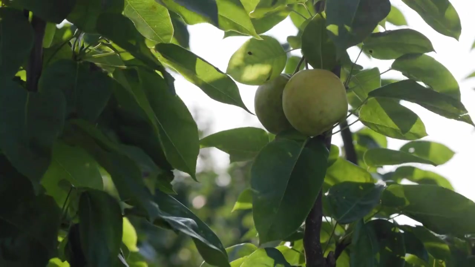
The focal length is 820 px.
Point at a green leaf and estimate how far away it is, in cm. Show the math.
Location: (164, 116)
Edge pixels: (133, 69), (195, 178)
Apparent size = √((195 - 133)² + (178 - 69)²) = 125 px
Physical size ≈ 12.0 cm
Depth = focal length · physical size / apparent size = 820 · 12.0 / 125 = 78.7 cm
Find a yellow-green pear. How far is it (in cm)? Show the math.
Location: (314, 101)
Edge pixels: (298, 130), (331, 72)
Apparent size = √((331 - 298)² + (130 - 72)²) = 67 px
Physical size ≈ 7.0 cm
Depth = focal length · physical size / apparent size = 820 · 7.0 / 67 = 85.7 cm
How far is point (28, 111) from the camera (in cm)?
66.9
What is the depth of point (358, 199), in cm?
84.8
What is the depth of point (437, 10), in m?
0.86
